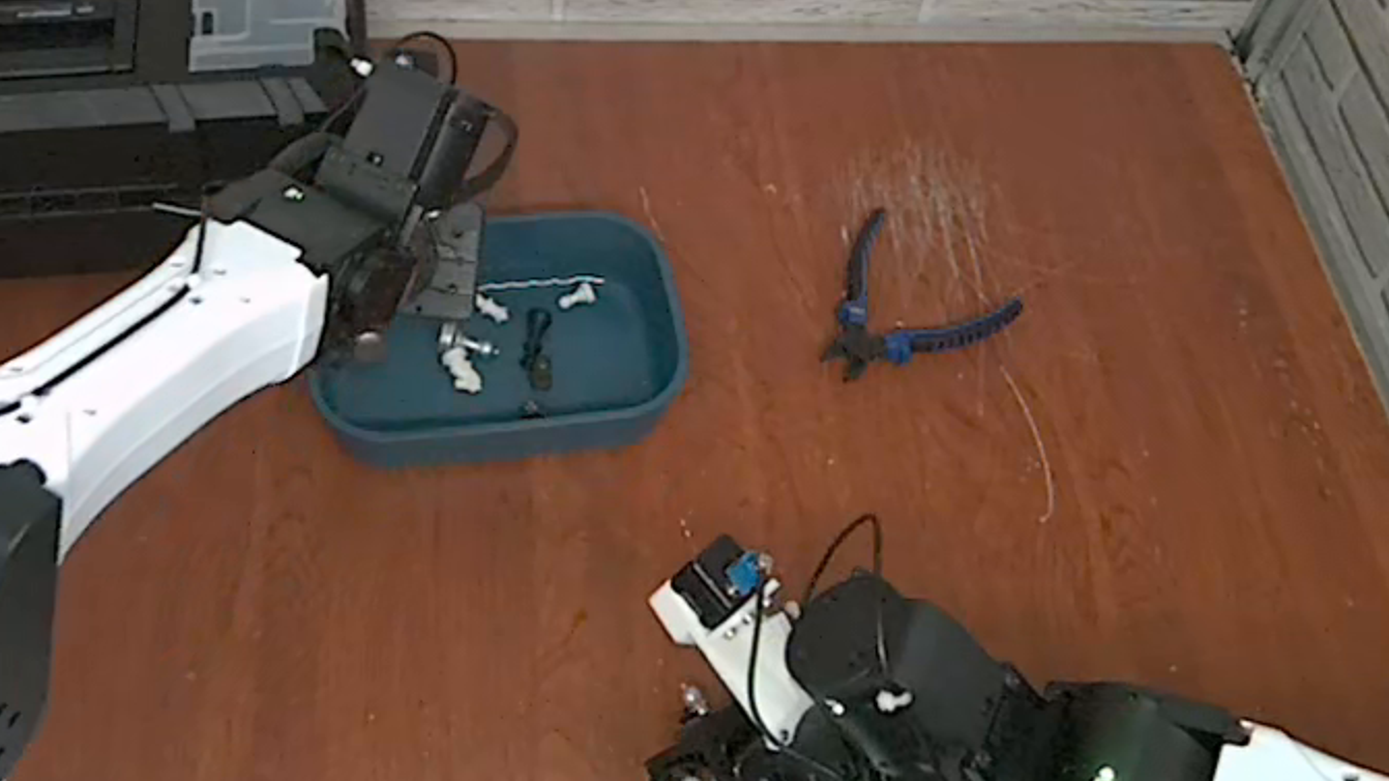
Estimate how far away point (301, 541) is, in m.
0.952
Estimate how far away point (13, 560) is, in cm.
46.7
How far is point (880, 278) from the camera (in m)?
1.082
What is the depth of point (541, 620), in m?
0.919
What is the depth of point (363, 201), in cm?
71.3
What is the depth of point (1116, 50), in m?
1.236
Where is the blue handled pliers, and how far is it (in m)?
(855, 344), 1.032 m
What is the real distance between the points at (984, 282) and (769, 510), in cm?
25.1
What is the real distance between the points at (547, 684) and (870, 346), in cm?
32.5
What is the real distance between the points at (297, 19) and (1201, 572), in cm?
67.6
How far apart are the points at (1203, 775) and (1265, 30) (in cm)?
84.5
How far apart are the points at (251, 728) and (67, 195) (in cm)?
35.4
